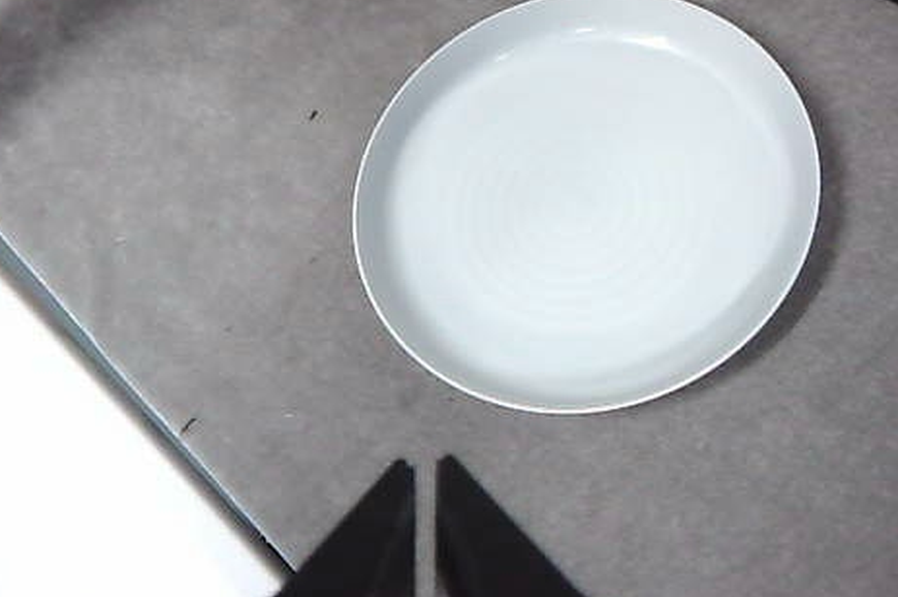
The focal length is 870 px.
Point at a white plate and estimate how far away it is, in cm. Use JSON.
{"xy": [588, 190], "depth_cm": 36.5}
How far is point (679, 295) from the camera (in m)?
0.34
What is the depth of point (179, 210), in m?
0.43
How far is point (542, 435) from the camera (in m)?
0.34
